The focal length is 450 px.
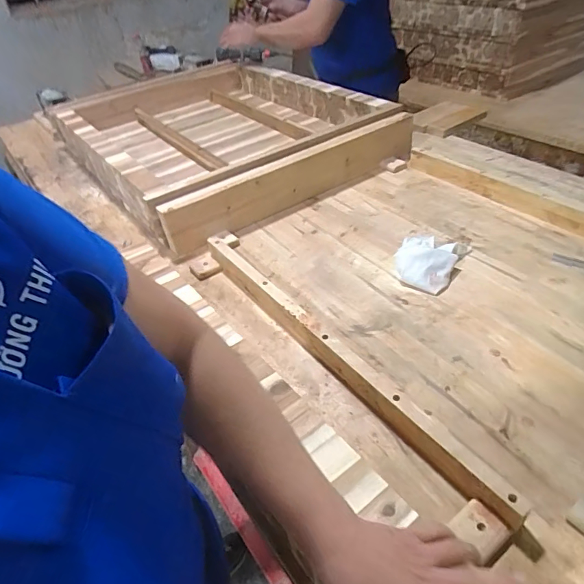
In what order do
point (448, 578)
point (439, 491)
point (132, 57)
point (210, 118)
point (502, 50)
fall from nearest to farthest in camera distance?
1. point (448, 578)
2. point (439, 491)
3. point (210, 118)
4. point (502, 50)
5. point (132, 57)

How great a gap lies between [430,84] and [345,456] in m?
2.223

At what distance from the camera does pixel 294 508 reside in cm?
33.4

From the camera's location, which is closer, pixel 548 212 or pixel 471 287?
pixel 471 287

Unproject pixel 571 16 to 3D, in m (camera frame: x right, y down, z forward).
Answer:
(1.265, -1.241, 2.009)

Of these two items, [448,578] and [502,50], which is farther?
[502,50]

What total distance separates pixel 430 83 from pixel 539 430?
6.826ft

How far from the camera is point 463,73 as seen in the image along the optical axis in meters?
2.097

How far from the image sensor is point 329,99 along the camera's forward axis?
50.35 inches

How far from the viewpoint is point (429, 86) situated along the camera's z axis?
222.8 cm

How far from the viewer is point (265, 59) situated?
1.842m

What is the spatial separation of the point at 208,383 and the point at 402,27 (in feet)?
7.572

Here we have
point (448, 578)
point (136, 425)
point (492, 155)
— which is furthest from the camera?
point (492, 155)

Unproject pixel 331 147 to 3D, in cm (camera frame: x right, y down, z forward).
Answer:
(9.6, -34.5, 108.1)

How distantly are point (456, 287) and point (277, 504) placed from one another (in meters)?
0.558

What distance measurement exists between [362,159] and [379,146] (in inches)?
2.35

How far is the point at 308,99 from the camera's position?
1352 mm

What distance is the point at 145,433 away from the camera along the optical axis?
0.253 metres

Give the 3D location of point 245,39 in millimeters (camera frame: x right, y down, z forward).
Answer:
(-151, -829, 1521)

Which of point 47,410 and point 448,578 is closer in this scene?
point 47,410

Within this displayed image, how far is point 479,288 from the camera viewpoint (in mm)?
766

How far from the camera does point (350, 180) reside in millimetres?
1098

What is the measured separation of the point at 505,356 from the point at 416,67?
1936 millimetres
